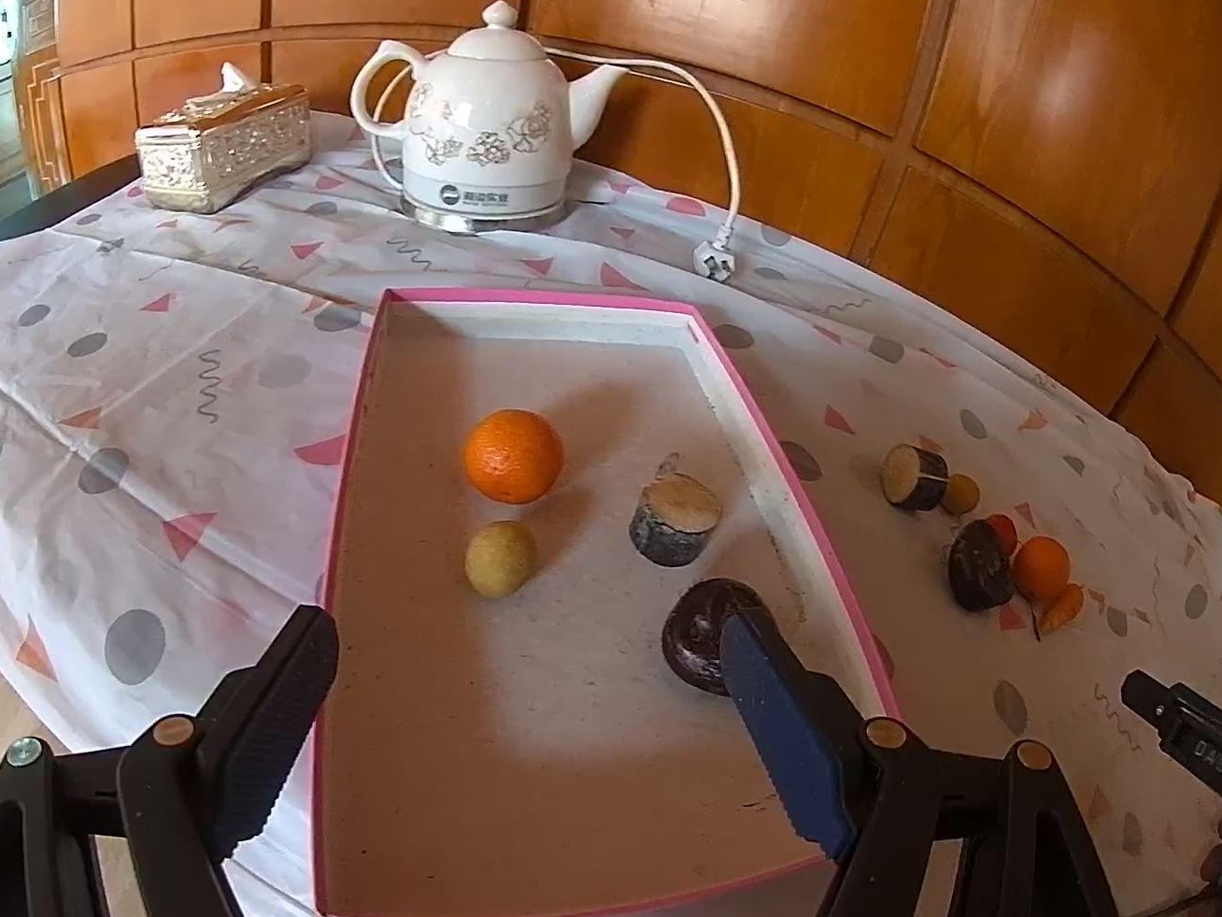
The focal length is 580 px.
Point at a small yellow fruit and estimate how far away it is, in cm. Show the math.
Position in the image: (501, 559)
Opposite edges: (470, 585), (530, 533)
Apparent size = sqrt((530 - 470)**2 + (585 - 533)**2) = 79 px
True size ~ 2.8 cm
Distance from the camera = focal length * true size / apparent size = 580 * 2.8 / 79 = 20.6 cm
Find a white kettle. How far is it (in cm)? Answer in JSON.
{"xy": [482, 122], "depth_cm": 39.1}
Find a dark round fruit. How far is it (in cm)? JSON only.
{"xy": [706, 632], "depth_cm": 18.3}
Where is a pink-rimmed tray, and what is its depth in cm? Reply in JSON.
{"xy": [769, 453], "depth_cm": 25.3}
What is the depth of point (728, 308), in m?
0.388
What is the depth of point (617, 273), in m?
0.395
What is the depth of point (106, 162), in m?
0.834
